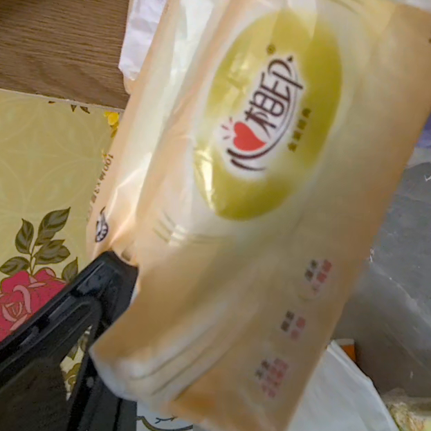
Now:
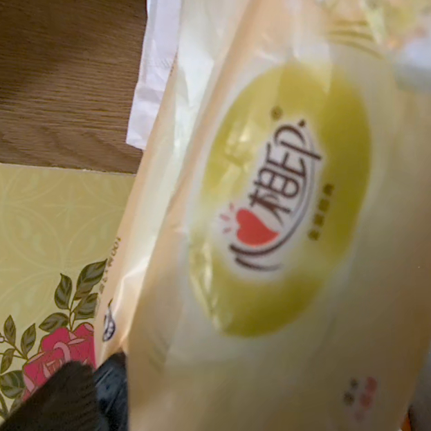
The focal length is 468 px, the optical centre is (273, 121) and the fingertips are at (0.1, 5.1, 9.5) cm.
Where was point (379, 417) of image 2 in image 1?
[330, 290]
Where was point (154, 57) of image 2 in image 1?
out of view
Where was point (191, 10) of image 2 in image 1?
out of view
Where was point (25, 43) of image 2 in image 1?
out of view
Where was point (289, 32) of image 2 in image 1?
out of view
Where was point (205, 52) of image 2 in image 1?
out of view
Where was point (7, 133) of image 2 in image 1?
out of view
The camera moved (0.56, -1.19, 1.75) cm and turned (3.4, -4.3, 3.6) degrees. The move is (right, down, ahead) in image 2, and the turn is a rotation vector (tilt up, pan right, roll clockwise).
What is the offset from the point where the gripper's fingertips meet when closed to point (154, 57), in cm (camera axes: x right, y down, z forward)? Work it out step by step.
Same point in image 1: out of view, so can't triangulate
Depth by eye ≈ 18.4 cm
Right of the camera = (x - centre x) · depth / focal length = (154 - 273) · 18.4 / 468 = -4.7 cm
Down from the camera = (y - centre y) · depth / focal length = (57 - 121) · 18.4 / 468 = -2.5 cm
From the fingertips = (right, down, depth) - fingertips = (-4.7, -2.5, 18.4) - (0.1, 5.1, 9.5) = (-4.8, -7.6, 8.9) cm
Between the fingers? no
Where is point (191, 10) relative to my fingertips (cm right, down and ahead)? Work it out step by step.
Same point in image 1: out of view, so can't triangulate
Depth by eye ≈ 12.0 cm
Right of the camera = (x - centre x) · depth / focal length = (191 - 273) · 12.0 / 468 = -2.1 cm
Down from the camera = (y - centre y) · depth / focal length = (10 - 121) · 12.0 / 468 = -2.8 cm
From the fingertips = (right, down, depth) - fingertips = (-2.1, -2.8, 12.0) - (0.1, 5.1, 9.5) = (-2.2, -7.9, 2.5) cm
Between the fingers? no
